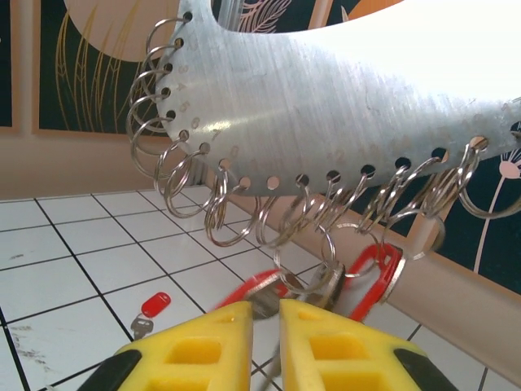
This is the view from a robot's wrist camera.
- How distant is the red key at (x=151, y=309) from the gripper fingertips? Give it in millimeters.
= 364
